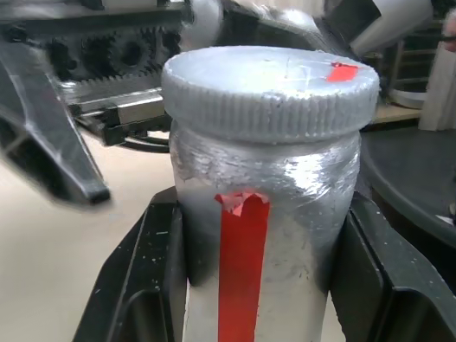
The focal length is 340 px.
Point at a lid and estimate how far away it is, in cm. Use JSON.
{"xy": [268, 94], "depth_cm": 5.7}
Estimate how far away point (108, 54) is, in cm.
11.2
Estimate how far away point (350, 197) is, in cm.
7.3
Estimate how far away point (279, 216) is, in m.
0.065
